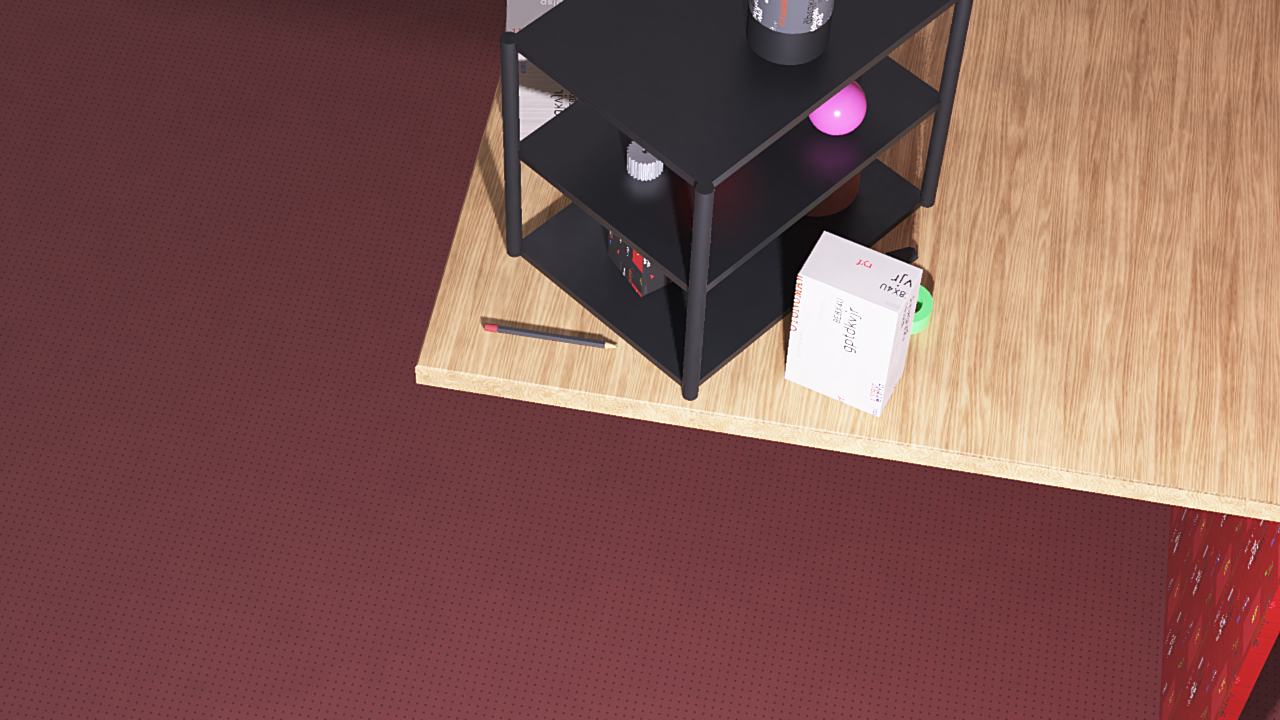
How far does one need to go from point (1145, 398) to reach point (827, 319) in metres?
0.339

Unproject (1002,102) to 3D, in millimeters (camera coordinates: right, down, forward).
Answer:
(385, -273, 2550)

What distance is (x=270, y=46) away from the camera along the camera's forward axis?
11.847ft

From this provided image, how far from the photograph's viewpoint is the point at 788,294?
237.6cm

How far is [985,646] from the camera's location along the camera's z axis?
3.027 metres

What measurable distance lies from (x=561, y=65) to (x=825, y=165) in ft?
0.955

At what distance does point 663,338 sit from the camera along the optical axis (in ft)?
7.677

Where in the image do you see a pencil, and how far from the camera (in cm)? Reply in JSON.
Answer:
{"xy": [547, 336], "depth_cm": 234.2}

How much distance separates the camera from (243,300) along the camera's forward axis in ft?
10.905

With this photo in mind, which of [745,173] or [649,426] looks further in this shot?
[649,426]

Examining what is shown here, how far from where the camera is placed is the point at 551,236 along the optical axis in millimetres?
2413

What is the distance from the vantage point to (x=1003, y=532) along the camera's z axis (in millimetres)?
3129

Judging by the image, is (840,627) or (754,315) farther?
(840,627)

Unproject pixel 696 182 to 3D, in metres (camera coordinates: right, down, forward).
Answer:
(0.049, -0.153, 2.073)

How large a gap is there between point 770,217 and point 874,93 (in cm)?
19.2

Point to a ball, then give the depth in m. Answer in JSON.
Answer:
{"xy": [841, 111], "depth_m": 2.263}

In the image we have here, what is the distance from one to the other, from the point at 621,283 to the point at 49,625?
3.422 ft

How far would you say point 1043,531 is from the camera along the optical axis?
3.132m

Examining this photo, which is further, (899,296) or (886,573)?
(886,573)
